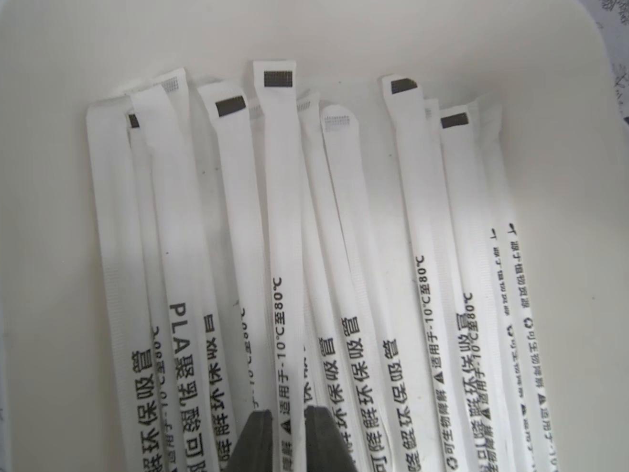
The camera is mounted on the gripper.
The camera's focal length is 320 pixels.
Is the box at (117, 39) positioned to the left or right of the gripper in this frame?

Left

Teleop check: in the wrist view, should I jog up or down to line up with the box at (117, 39), and how far, in cm?

Up: 9.4 cm

Along the tool's pointing axis, how far past the tip is the box at (117, 39), in cm?

5.0 cm

